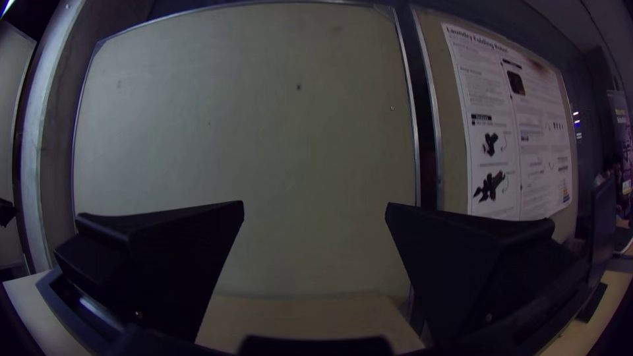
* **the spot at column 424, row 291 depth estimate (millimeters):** 66
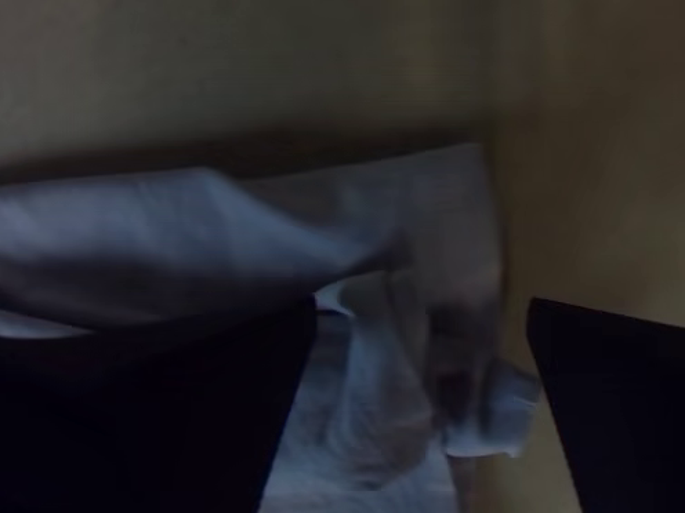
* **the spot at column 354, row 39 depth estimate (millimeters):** 135
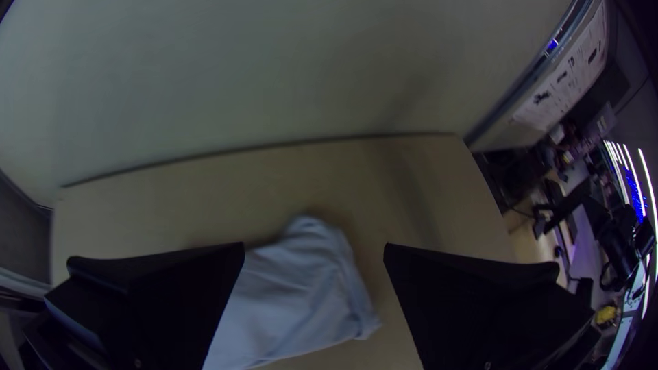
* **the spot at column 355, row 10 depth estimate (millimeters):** 279
